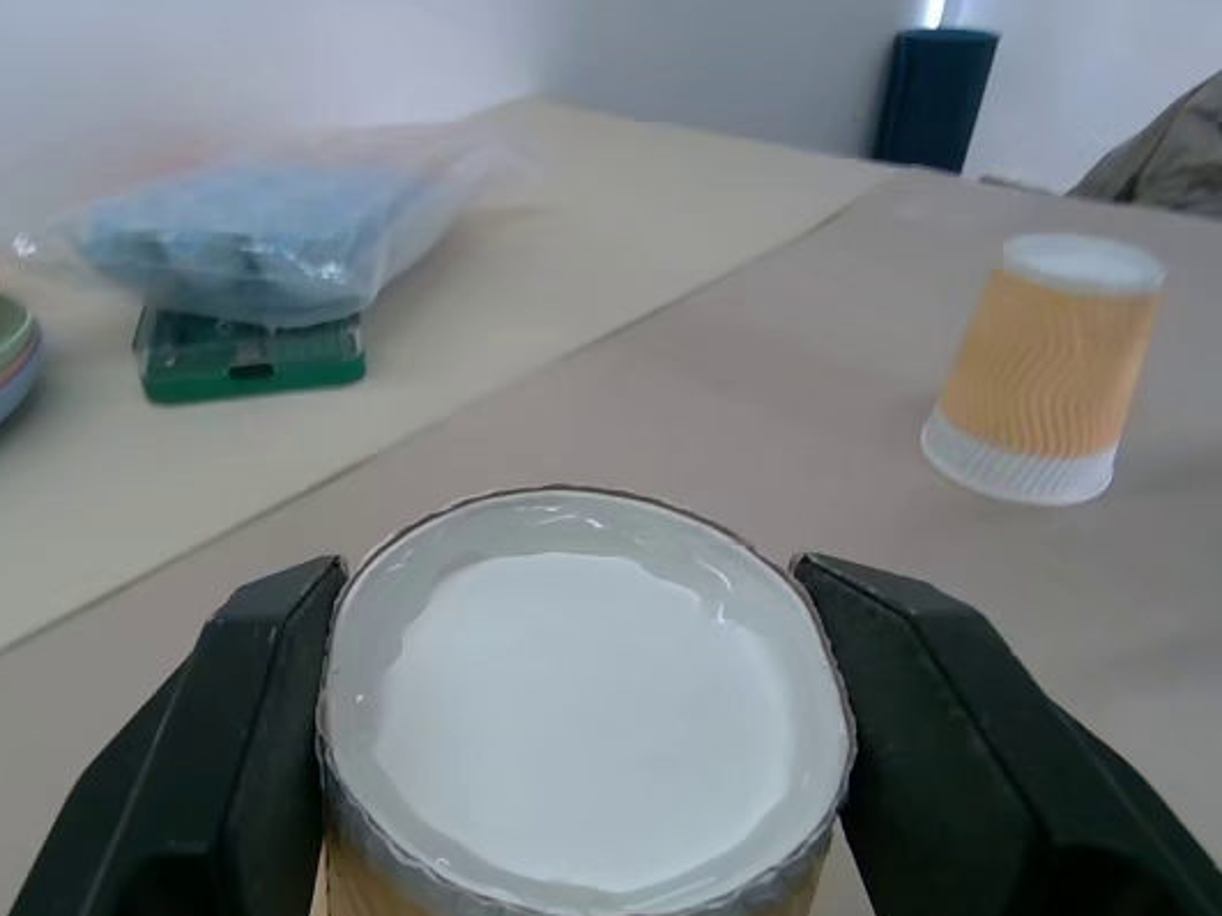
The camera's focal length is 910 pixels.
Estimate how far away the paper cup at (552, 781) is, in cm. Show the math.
Physical span ≈ 4.5 cm
Endpoints: (325, 774), (843, 790)
Span in the image = √((843 − 325)² + (790 − 774)²) = 518 px
Depth = focal length × physical span / span in the image = 910 × 4.5 / 518 = 7.9 cm
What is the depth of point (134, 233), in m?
0.418
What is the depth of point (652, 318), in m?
0.488
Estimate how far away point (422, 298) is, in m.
0.523
